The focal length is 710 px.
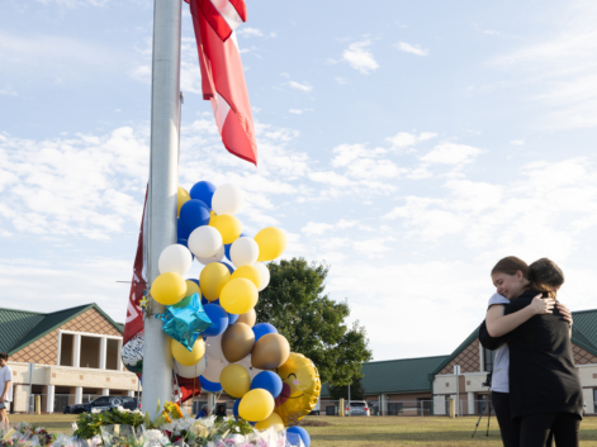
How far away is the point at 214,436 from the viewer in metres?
5.55

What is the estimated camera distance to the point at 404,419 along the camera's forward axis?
34.9 metres

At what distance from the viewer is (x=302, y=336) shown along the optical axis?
31.1 m

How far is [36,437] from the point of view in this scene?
5667mm

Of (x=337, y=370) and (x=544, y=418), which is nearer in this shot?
(x=544, y=418)

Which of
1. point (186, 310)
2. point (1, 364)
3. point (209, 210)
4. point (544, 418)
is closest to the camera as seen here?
point (544, 418)

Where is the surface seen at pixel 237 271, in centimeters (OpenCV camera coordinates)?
(-61, 48, 705)

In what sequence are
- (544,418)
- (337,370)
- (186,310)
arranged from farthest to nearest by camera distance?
(337,370) > (186,310) > (544,418)

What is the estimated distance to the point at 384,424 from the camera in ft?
86.8

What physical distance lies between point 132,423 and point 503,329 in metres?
2.95

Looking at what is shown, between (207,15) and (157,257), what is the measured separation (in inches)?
101

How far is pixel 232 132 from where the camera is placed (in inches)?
290

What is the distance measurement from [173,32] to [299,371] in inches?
144

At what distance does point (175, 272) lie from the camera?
6.31 m

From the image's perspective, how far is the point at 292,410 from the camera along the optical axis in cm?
714

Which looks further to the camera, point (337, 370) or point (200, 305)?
point (337, 370)

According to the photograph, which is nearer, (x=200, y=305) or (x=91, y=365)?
(x=200, y=305)

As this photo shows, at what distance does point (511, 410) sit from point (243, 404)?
2.86 m

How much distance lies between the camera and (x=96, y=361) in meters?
50.7

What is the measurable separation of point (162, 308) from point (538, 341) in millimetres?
3377

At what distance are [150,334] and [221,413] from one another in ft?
3.85

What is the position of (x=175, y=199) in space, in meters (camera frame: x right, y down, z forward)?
(-1.18, -0.23, 6.72)

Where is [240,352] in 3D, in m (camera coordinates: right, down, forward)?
(-0.57, 1.26, 6.88)
